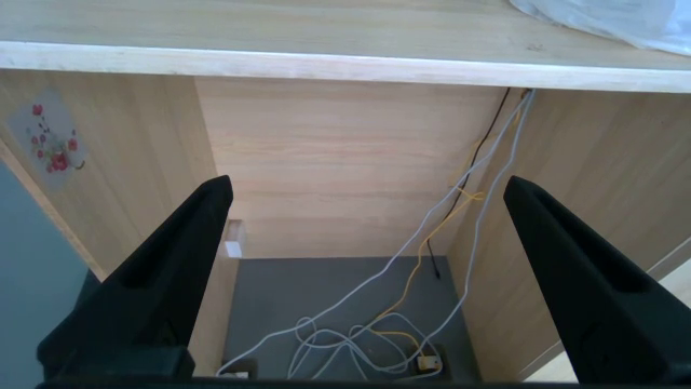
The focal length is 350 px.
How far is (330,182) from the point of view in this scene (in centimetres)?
93.9

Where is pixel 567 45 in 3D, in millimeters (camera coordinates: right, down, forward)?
(177, -127, 284)

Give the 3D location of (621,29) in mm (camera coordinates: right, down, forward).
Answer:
(230, -147, 298)

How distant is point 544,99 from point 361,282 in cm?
73.2

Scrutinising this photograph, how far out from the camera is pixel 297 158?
2.853 ft

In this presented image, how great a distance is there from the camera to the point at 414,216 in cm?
108.1

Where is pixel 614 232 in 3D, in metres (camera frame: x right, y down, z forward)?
(0.443, 0.047, 0.589)

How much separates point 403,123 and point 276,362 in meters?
0.73

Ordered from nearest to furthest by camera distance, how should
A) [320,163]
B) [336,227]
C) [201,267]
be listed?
[201,267] < [320,163] < [336,227]

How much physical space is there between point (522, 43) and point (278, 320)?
3.275 feet

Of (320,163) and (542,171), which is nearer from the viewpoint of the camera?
(542,171)

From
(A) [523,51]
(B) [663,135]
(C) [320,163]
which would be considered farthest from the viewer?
(C) [320,163]

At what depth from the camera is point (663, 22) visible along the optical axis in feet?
0.95

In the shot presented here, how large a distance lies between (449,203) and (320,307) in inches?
19.93

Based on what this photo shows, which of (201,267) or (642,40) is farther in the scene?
(642,40)

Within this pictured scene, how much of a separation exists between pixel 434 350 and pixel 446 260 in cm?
30.2

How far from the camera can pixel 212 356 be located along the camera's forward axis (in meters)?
0.92

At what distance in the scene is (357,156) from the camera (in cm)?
88.7

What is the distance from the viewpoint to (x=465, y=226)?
1.07 m

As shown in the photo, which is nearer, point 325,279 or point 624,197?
point 624,197

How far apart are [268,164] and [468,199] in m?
0.57

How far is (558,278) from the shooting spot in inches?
3.88

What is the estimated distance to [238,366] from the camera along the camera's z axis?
0.99 metres
